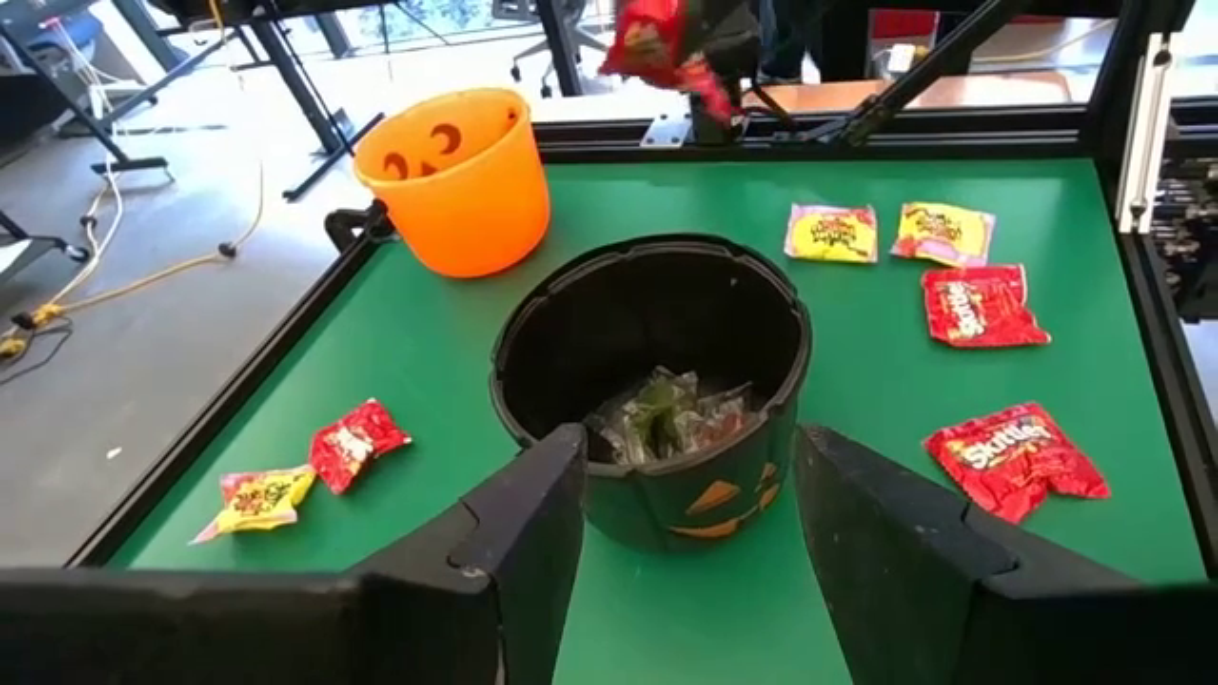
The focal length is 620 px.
> Is it a mistake to try to cover the yellow candy packet at 830,231 with a cloth cut exactly to the outline of the bucket at 480,236?
No.
> Pulling the red packet at 366,434 to centre it in the picture: is the trailing edge its left or right side?
Left.
> Which way, rightward or leftward in the camera's view, must the yellow candy packet at 830,231 be slid to knock into the red packet at 366,434?
Leftward.
> Scanning upward from the bottom edge of the image, which of the yellow candy packet at 830,231 or the red packet at 366,434 do you hit last?
The yellow candy packet.
